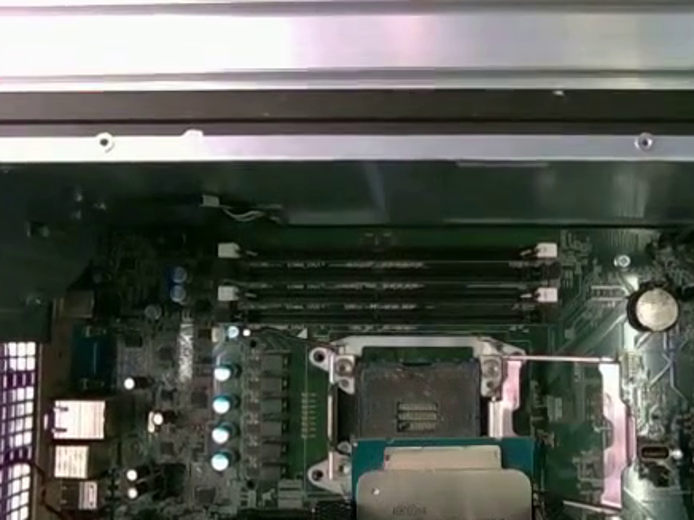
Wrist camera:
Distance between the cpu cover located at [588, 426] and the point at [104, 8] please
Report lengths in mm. 334
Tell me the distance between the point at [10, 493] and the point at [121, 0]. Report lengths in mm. 255
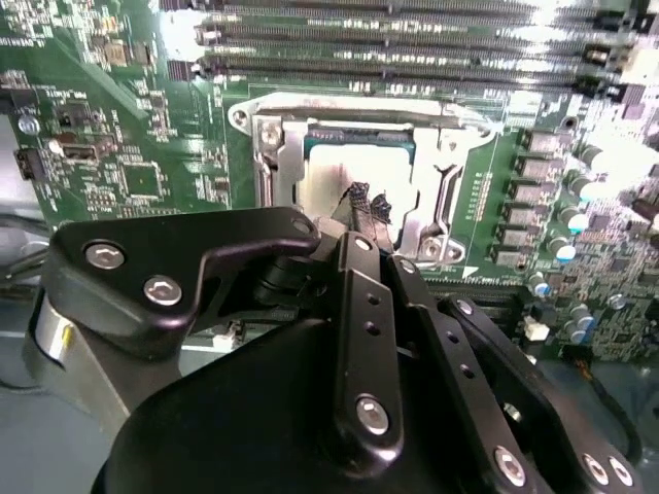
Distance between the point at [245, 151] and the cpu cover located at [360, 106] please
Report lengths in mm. 50
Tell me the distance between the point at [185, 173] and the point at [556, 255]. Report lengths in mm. 162
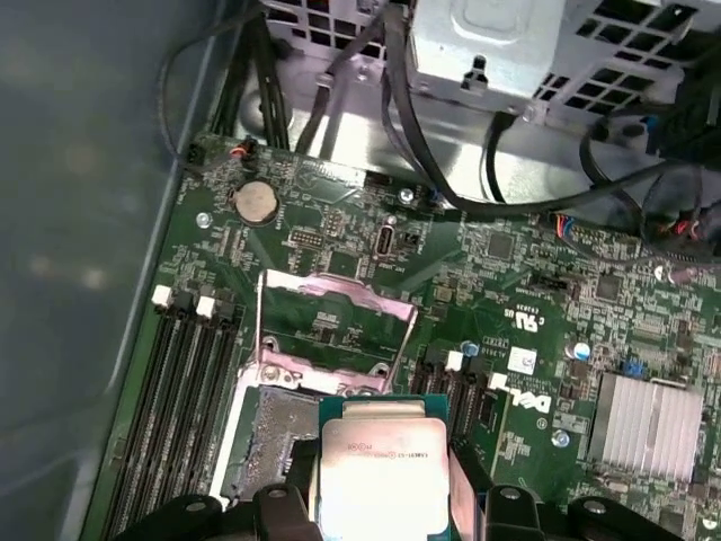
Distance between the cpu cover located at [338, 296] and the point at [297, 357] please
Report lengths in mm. 35
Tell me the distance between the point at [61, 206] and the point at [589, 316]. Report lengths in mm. 231
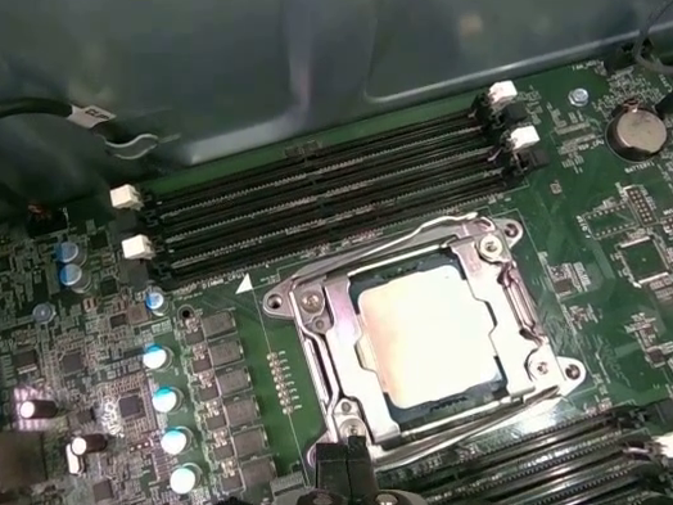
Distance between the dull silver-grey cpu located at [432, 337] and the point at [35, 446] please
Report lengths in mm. 139
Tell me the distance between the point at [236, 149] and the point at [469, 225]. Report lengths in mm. 96
